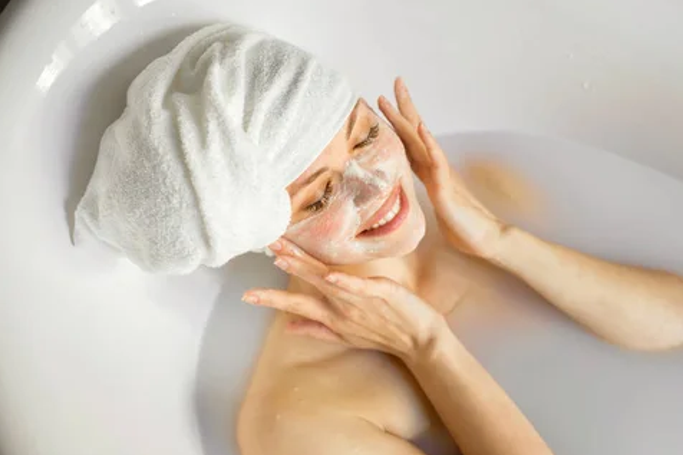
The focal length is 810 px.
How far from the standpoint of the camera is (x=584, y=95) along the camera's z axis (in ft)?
4.01

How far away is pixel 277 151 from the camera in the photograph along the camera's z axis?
78 centimetres

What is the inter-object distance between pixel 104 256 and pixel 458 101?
2.06ft

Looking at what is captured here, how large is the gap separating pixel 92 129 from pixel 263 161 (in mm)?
238

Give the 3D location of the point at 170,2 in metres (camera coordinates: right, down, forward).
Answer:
(-0.20, -0.27, 0.95)

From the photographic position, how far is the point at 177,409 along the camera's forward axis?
3.39 ft

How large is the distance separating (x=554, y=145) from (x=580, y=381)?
37cm

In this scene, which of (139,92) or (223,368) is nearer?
(139,92)

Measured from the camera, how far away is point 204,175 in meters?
0.74

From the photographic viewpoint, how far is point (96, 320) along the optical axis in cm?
92

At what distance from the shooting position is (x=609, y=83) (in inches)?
46.5

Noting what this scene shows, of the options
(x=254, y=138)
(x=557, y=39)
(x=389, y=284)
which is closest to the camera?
(x=254, y=138)

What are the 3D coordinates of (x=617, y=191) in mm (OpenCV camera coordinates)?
(439, -57, 1294)

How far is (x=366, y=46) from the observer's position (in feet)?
3.89

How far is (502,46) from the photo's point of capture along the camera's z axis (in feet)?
3.94

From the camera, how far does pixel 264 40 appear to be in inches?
32.9

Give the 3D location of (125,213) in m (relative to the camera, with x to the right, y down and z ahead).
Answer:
(-0.21, -0.01, 0.79)

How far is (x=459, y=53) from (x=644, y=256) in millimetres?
424

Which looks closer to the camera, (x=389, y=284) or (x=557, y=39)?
(x=389, y=284)

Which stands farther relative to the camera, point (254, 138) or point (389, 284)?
point (389, 284)

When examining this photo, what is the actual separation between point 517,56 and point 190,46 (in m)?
0.55

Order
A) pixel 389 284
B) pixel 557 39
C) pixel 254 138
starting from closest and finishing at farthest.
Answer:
pixel 254 138, pixel 389 284, pixel 557 39

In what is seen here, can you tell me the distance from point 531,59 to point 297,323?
1.74 ft
